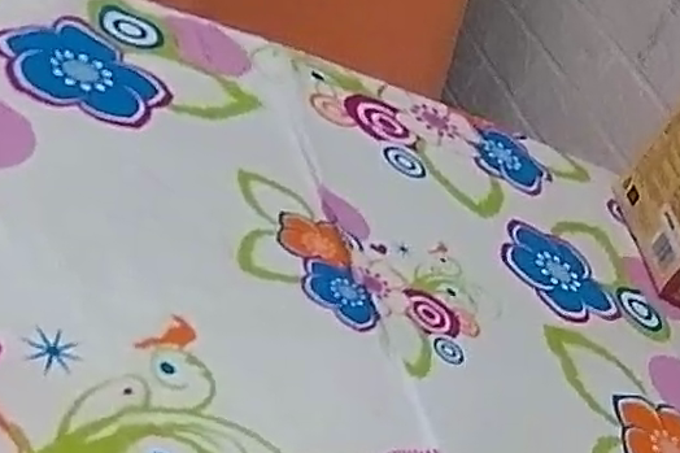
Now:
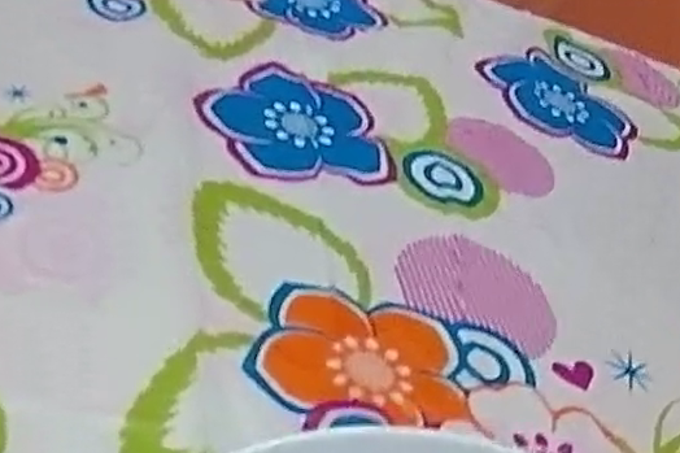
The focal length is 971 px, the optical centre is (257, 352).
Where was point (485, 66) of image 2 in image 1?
[1, 37]
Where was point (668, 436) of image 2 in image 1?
[82, 422]
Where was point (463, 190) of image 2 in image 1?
out of view
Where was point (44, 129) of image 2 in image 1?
out of view
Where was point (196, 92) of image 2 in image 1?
out of view
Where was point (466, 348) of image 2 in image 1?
out of view
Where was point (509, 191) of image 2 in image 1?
out of view
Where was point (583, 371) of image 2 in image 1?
out of view
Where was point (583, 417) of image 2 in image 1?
out of view
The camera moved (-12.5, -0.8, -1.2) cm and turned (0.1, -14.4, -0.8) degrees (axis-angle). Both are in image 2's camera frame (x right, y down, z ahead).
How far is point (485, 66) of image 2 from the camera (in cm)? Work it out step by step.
Match in image 1: (1, 37)
Lens distortion: too large to triangulate
Depth ≈ 46.8 cm
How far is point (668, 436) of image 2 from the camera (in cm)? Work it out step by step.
Match in image 1: (82, 422)
Lens distortion: too large to triangulate
Depth ≈ 32.3 cm
